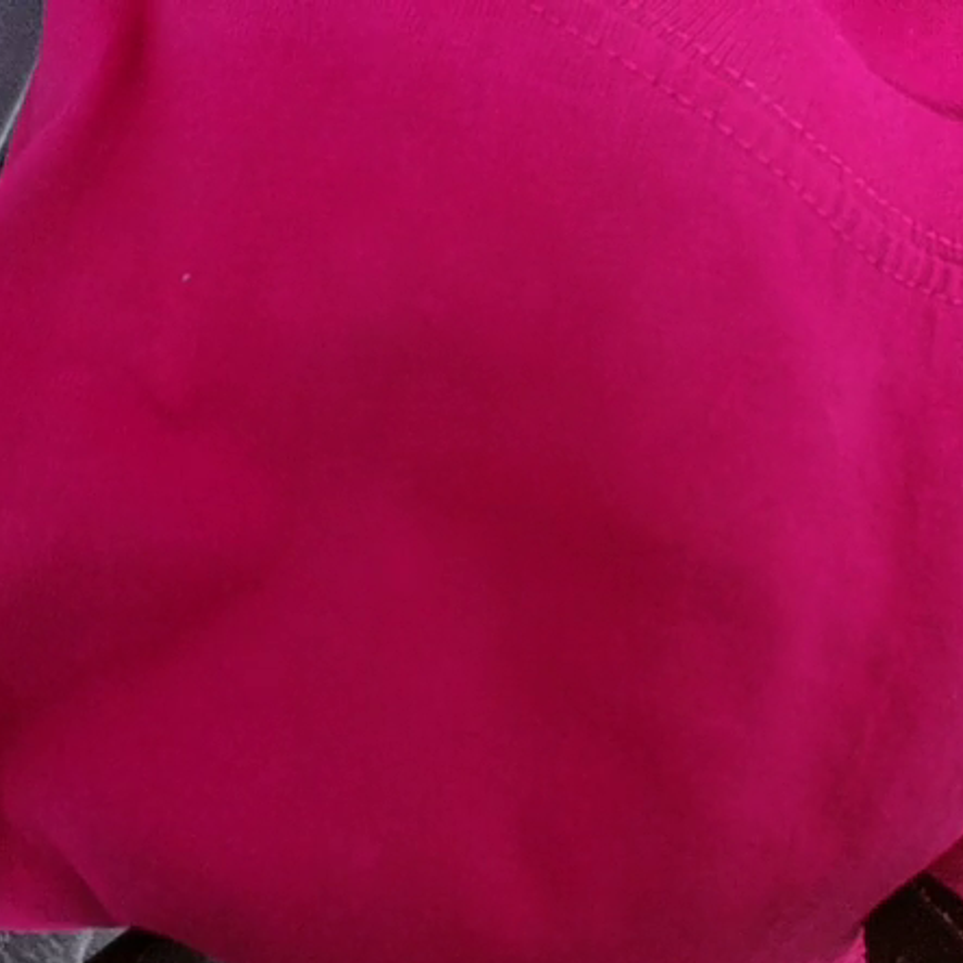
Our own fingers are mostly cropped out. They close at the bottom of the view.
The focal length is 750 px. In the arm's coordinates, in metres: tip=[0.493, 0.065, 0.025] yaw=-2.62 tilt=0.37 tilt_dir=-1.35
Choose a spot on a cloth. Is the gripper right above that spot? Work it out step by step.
Cloth: at (540, 498)
Where the gripper would land: (555, 919)
Offset right in the image ~ -0.002 m
Offset up in the image ~ 0.057 m
Image right, in the arm's axes = (cos(yaw), sin(yaw)) = (cos(-2.62), sin(-2.62)) = (-0.867, -0.498)
Image up, in the arm's axes = (-sin(yaw), cos(yaw)) = (0.498, -0.867)
Move = offset right * image right + offset up * image up = -0.002 * (-0.867, -0.498) + 0.057 * (0.498, -0.867) = (0.030, -0.048) m
Goal = tip + move = (0.493, 0.065) + (0.030, -0.048) = (0.523, 0.017) m
Distance to move = sqrt(0.030**2 + (-0.048)**2) = 0.057 m
Lined up (within 0.02 m)? 0.057 >= 0.02, so no
